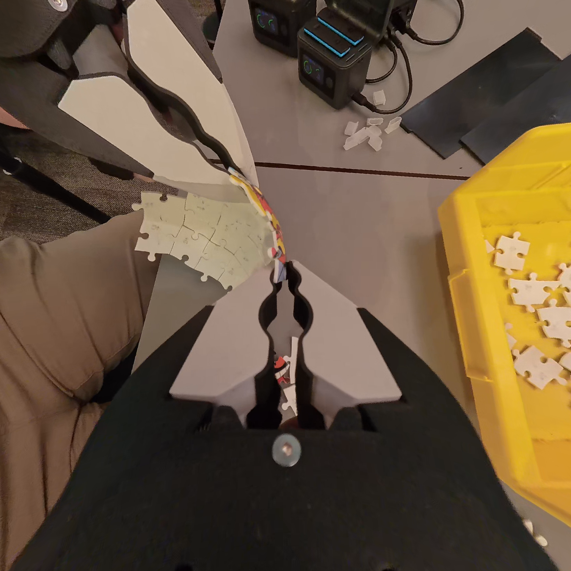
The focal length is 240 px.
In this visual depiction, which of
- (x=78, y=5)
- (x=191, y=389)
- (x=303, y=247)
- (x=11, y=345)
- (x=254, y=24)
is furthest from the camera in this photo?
(x=254, y=24)

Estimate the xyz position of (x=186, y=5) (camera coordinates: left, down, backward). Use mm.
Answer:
(45, -128, -109)

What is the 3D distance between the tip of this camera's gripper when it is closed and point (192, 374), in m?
0.097

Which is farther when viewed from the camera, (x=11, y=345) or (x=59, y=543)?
(x=11, y=345)

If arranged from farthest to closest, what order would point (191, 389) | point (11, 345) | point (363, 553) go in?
1. point (11, 345)
2. point (191, 389)
3. point (363, 553)

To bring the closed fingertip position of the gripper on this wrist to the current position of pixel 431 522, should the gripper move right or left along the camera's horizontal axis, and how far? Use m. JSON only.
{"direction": "right", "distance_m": 0.024}

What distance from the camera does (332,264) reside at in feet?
0.778

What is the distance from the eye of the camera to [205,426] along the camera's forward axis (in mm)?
59

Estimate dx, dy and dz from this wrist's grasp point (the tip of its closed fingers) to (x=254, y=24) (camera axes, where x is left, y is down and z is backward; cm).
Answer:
(4.0, -31.6, -15.1)

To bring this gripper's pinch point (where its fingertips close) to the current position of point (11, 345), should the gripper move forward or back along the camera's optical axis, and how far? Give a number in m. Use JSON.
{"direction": "forward", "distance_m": 0.127}

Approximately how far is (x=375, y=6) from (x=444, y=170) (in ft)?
0.562

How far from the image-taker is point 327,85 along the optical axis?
0.268 metres

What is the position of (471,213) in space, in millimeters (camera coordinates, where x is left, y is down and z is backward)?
(-142, -55, -184)

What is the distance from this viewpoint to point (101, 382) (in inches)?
14.26

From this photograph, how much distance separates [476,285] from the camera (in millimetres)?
172

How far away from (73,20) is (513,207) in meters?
0.297

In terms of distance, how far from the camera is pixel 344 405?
6.4 centimetres

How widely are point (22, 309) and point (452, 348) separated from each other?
0.472m

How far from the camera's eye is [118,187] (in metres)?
1.105

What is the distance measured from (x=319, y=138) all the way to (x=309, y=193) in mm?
82

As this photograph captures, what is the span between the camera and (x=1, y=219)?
1.130 meters

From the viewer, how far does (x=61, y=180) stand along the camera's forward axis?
44.93 inches

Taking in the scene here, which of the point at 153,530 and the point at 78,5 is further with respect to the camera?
the point at 78,5

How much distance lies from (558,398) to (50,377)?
1.722 ft

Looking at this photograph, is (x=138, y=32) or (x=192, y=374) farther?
(x=138, y=32)

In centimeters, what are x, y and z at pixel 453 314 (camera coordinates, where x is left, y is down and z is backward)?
(-15.2, 2.6, -21.7)

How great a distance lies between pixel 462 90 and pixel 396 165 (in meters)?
0.123
